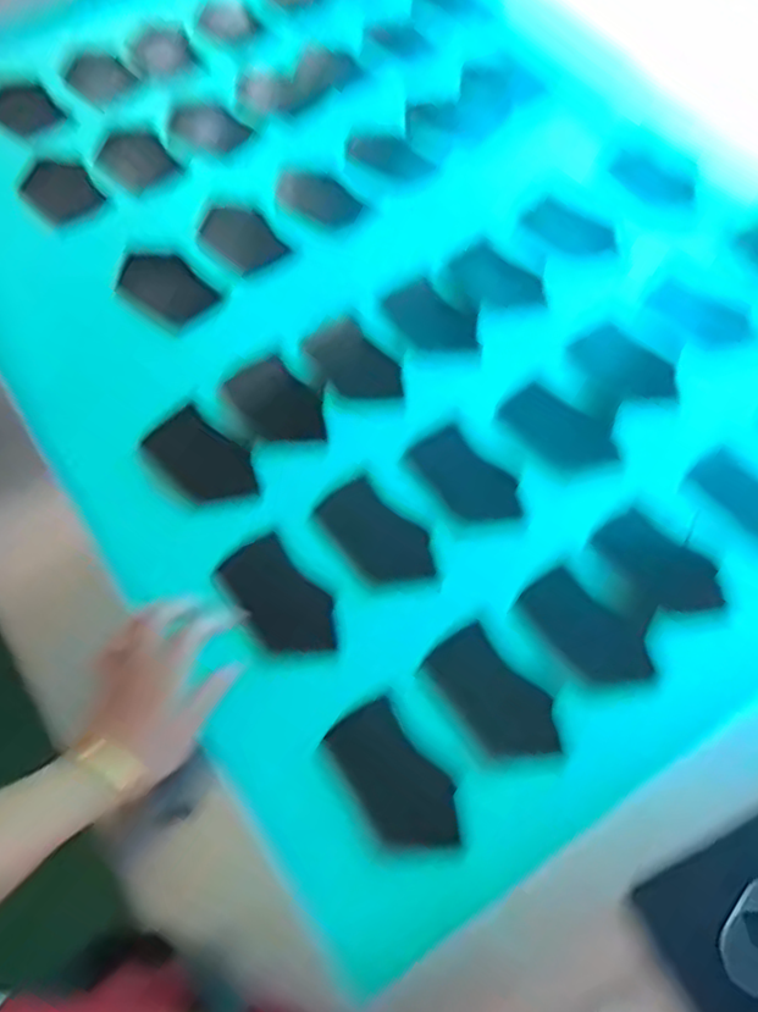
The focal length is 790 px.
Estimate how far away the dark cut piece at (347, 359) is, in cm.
79.6
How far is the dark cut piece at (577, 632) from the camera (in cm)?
65.8
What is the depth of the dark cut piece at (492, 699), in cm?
63.9
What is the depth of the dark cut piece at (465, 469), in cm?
72.6
